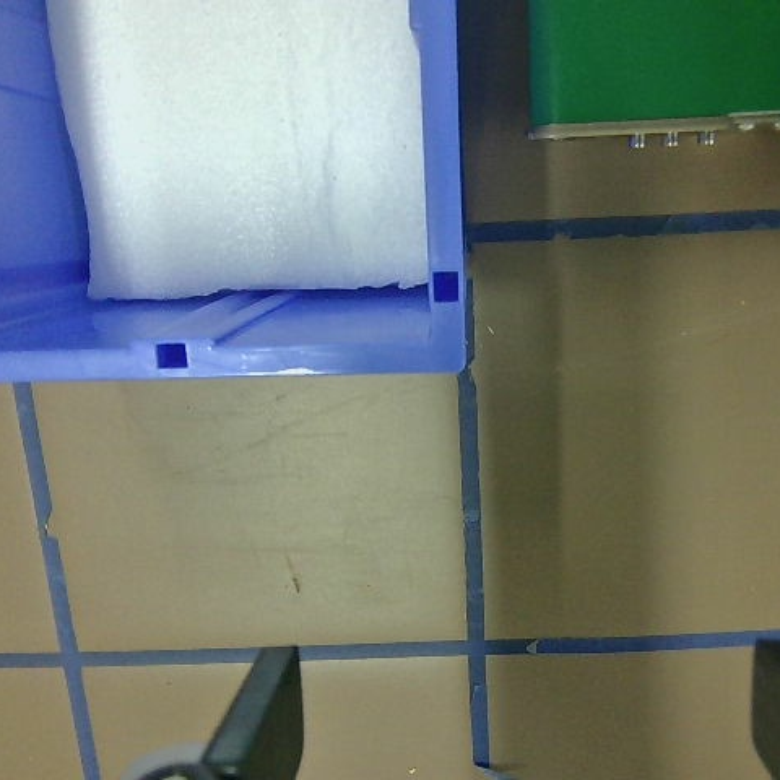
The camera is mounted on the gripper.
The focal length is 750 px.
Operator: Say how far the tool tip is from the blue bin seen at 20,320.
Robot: About 10.3 in.
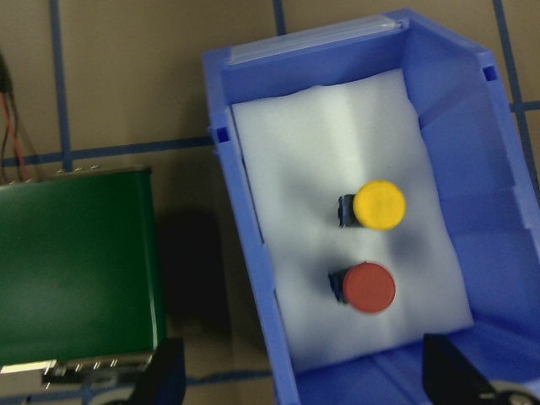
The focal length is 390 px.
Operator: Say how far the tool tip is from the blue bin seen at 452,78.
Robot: About 11.3 in.
